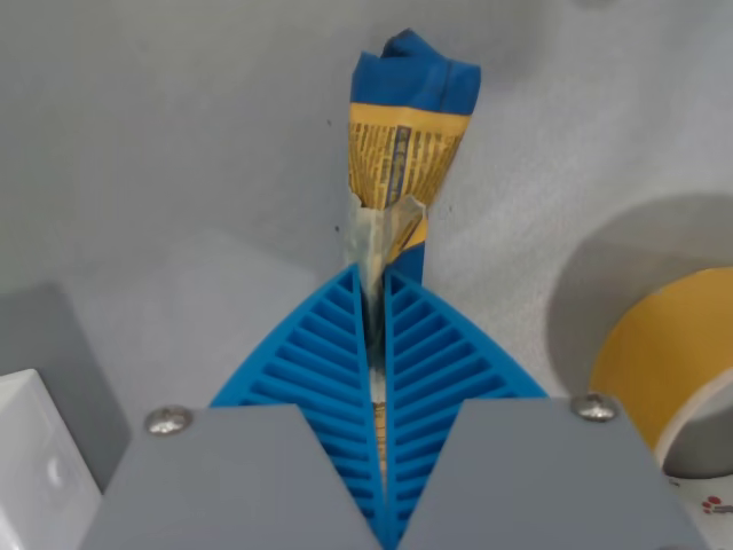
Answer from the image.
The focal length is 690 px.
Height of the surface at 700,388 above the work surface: 4 centimetres.
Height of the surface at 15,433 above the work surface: 3 centimetres.
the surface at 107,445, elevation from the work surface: 0 centimetres.
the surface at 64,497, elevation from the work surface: 3 centimetres.
